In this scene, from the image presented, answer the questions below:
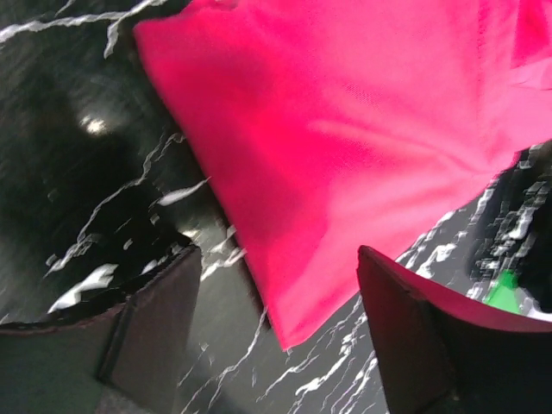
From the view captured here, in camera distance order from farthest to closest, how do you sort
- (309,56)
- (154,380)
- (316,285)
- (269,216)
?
1. (316,285)
2. (269,216)
3. (309,56)
4. (154,380)

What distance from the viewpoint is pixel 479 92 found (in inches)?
7.51

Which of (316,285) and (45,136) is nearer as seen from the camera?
(45,136)

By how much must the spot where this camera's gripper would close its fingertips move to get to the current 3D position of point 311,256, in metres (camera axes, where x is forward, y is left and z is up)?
(0.028, -0.019, -0.005)

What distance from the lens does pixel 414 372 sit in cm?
8.8

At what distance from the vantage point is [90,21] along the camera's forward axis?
0.106 m

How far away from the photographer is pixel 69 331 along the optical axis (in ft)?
0.201

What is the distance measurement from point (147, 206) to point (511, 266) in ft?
1.499

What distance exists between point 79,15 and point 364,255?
13.0 cm

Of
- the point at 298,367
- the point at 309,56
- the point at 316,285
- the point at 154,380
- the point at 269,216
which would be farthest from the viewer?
the point at 298,367

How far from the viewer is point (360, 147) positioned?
16.4cm

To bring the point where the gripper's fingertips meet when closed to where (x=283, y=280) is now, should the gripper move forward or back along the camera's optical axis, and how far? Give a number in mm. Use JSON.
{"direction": "forward", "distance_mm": 29}

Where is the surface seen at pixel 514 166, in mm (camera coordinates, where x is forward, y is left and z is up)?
(333, -234, 45)

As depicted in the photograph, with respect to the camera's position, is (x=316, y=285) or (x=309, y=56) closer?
(x=309, y=56)

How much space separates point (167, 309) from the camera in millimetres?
110

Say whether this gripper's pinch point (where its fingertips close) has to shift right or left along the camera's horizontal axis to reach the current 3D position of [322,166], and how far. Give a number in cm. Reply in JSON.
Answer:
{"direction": "right", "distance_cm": 2.2}

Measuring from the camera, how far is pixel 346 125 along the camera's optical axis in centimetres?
15.5

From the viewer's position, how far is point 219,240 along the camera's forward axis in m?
0.159

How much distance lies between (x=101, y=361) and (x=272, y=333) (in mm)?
140

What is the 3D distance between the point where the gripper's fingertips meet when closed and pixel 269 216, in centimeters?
2.0

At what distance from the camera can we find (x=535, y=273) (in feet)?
1.404

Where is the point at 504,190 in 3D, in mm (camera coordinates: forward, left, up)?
(337, -226, 21)

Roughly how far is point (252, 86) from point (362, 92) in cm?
5.3

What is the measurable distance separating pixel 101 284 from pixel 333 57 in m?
0.132

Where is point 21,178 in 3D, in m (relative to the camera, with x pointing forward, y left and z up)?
(0.108, 0.083, 0.011)

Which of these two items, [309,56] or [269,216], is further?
[269,216]

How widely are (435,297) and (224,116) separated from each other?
0.098 meters
